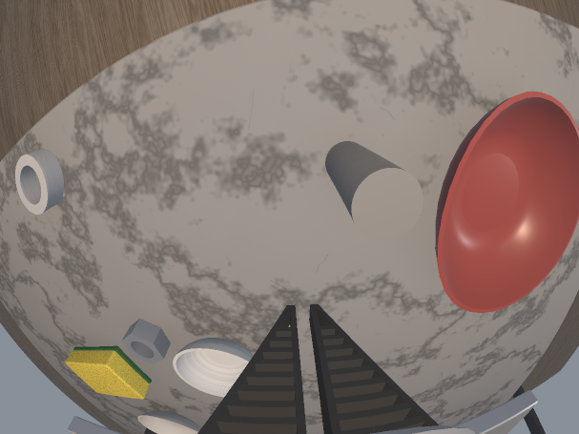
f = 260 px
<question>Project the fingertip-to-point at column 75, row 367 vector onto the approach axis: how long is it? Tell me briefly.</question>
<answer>Approximately 5.7 centimeters.</answer>
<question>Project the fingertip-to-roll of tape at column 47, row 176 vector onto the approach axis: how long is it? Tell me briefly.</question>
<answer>Approximately 4.4 centimeters.</answer>
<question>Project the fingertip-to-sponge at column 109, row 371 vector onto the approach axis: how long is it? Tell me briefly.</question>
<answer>Approximately 5.1 centimeters.</answer>
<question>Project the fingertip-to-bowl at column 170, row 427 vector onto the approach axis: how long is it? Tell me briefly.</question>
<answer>Approximately 9.7 centimeters.</answer>
